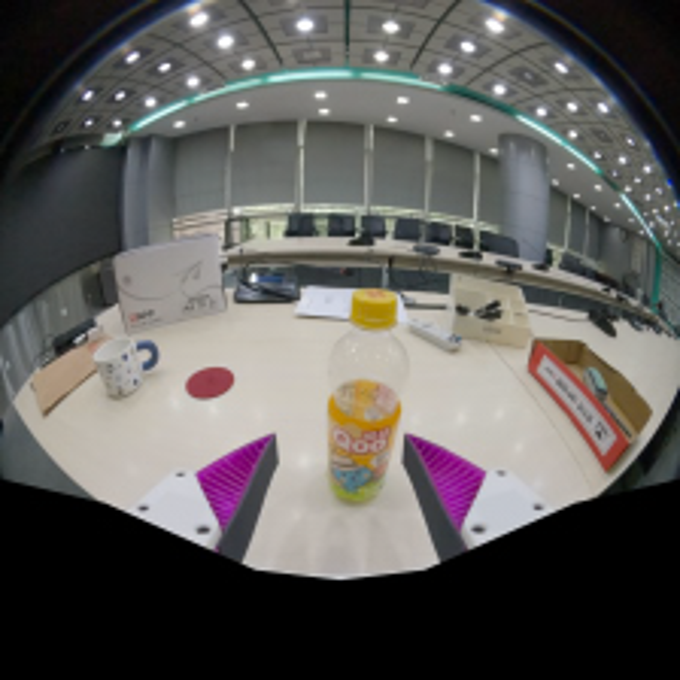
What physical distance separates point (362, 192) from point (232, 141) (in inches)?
115.52

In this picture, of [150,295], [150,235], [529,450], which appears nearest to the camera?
[529,450]

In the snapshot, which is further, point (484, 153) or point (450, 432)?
point (484, 153)

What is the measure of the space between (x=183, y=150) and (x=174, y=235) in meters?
1.92

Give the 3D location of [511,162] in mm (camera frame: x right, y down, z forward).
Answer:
(2970, -3068, 3024)

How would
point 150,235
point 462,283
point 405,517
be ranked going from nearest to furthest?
1. point 405,517
2. point 462,283
3. point 150,235

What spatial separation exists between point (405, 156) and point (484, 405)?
5.82m

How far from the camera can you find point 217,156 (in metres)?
3.87

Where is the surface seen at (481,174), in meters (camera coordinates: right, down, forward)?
(3.377, -3.950, 4.752)

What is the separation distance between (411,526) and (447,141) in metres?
6.66

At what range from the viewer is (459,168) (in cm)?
468.1

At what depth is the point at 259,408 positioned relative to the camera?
14.59 inches

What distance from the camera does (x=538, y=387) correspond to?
1.338ft

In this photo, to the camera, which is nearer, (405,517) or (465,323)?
(405,517)

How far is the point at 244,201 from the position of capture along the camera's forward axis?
4.45 meters

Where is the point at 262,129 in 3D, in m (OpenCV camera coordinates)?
(-1.536, -4.147, 3.796)

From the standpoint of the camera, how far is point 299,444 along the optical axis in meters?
0.31

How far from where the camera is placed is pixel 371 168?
14.948 feet

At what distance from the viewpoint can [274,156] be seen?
4.14 metres

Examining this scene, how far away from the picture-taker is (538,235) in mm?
3236

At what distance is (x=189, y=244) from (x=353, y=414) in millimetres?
630

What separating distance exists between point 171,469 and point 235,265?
191.1 centimetres

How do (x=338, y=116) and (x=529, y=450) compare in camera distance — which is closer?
(x=529, y=450)
